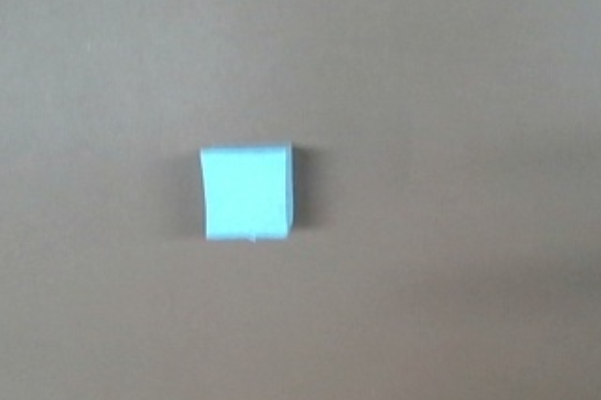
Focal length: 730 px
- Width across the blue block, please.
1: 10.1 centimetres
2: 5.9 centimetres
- 2
